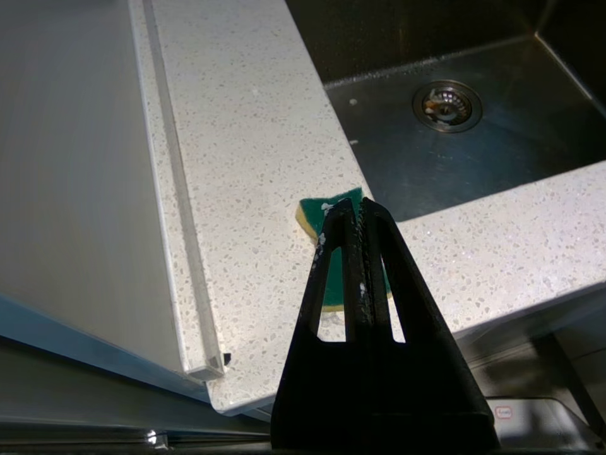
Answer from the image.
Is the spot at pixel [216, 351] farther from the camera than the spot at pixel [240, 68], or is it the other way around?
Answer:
spot at pixel [240, 68]
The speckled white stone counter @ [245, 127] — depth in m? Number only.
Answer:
0.403
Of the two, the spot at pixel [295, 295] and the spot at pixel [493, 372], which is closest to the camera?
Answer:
spot at pixel [295, 295]
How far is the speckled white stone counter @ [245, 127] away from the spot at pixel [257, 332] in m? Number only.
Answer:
0.202
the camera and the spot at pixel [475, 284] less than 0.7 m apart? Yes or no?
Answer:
yes
